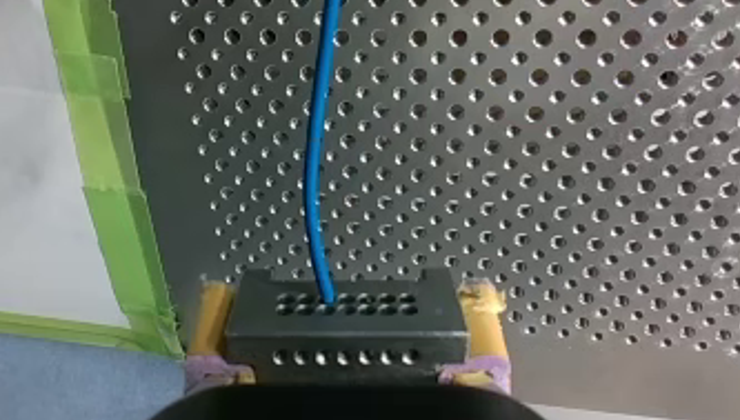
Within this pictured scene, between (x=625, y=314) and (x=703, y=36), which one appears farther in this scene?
(x=625, y=314)

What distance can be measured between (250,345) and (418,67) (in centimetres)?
26.1

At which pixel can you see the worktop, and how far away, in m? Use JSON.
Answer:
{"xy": [587, 147], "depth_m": 0.357}

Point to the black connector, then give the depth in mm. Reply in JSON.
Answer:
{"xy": [338, 334], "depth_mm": 107}

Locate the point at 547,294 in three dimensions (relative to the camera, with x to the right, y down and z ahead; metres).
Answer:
(0.109, 0.052, 0.419)

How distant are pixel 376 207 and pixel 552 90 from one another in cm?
12.1

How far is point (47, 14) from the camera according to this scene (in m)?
0.36

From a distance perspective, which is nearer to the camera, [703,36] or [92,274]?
[703,36]

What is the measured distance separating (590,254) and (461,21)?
0.16m

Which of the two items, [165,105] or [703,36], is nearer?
[703,36]

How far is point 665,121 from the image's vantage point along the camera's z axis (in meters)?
0.34

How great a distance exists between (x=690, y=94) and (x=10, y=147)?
15.72 inches

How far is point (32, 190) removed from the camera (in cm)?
44.1

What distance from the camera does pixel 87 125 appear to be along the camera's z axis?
15.79 inches

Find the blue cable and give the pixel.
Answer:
[316, 147]

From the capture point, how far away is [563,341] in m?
0.43

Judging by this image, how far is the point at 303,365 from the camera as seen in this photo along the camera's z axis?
110 millimetres

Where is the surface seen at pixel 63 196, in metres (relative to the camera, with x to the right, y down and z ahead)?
(-0.204, -0.009, 0.438)

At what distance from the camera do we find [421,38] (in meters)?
0.34

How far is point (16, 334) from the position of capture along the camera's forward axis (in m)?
0.54
